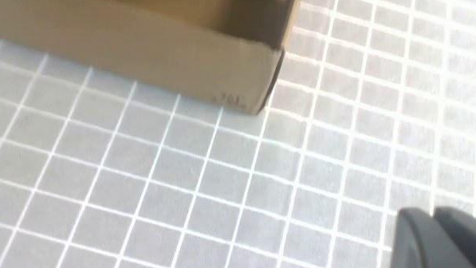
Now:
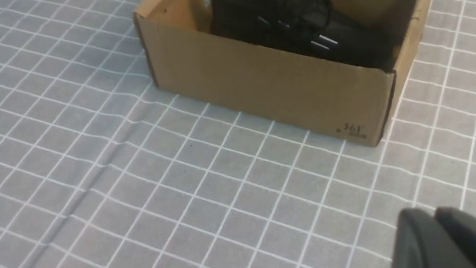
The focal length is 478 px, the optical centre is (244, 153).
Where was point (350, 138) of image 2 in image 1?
[228, 106]
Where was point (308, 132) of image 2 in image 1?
[179, 96]
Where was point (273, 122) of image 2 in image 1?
[135, 83]
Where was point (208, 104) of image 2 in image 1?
[46, 56]
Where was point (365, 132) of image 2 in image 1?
[245, 102]
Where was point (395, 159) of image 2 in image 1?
[277, 132]
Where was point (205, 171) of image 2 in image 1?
[48, 154]
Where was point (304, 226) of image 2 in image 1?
[177, 221]
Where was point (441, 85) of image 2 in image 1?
[325, 37]
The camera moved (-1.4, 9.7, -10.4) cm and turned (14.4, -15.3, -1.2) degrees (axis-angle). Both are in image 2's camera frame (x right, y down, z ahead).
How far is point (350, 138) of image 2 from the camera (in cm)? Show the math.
In image 1: (228, 106)
Lens distortion: small
Corrected for the turn = (228, 106) rotated by (-14.4, 15.3, 1.2) degrees = (359, 229)
Disparity in y = 229 − 138 = 91 px
Pixels from centre = 229 − 153 = 76 px
Depth = (focal length × move down − pixels from centre × move ahead) ÷ disparity = (478 × 9.7 − 76 × (-10.4)) ÷ 91 = (4636.6 − (-790.4)) ÷ 91 = 5427 ÷ 91 = 59.6 cm
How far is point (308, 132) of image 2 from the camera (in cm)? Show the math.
In image 1: (179, 96)
Lens distortion: small
Corrected for the turn = (179, 96) rotated by (-14.4, 15.3, 1.2) degrees = (308, 217)
Disparity in y = 217 − 132 = 85 px
Pixels from centre = 217 − 153 = 64 px
Depth = (focal length × move down − pixels from centre × move ahead) ÷ disparity = (478 × 9.7 − 64 × (-10.4)) ÷ 85 = (4636.6 − (-665.6)) ÷ 85 = 5302.2 ÷ 85 = 62.4 cm
